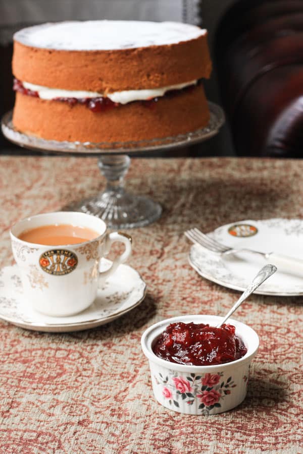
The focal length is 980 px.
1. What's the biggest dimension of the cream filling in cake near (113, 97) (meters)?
0.175
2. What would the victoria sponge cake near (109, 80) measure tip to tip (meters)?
0.203
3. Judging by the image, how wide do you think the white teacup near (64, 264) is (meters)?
0.089
